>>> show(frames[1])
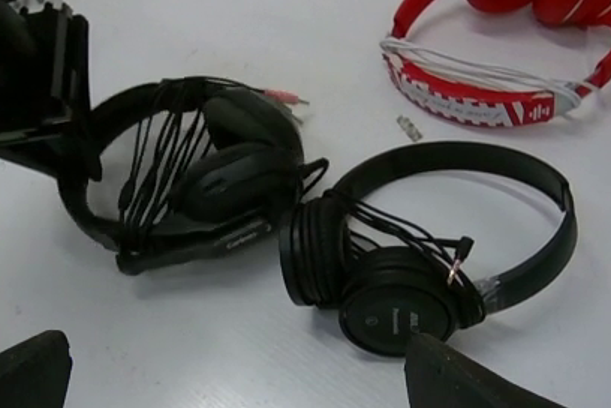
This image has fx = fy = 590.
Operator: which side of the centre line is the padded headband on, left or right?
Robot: Right
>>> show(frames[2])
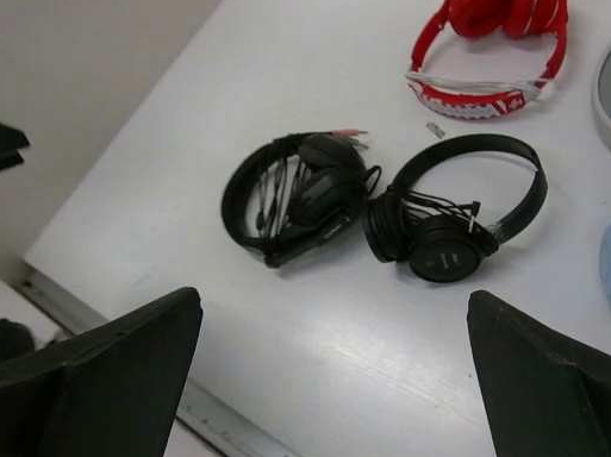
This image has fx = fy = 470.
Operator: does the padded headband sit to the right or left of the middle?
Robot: Right
